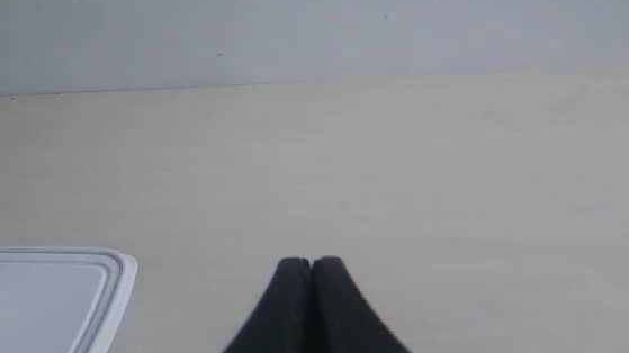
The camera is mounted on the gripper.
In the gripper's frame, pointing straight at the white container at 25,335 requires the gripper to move down.
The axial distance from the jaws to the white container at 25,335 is 5.5 inches.
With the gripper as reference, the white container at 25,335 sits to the left.
